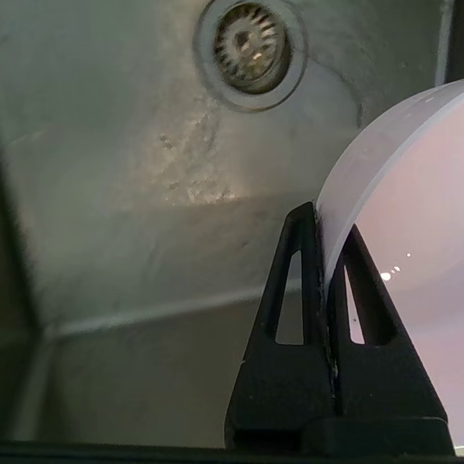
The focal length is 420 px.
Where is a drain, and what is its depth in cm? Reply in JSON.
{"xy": [249, 48], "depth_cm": 41.8}
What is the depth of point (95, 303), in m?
0.428
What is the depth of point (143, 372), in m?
0.405
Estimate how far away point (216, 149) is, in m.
0.429
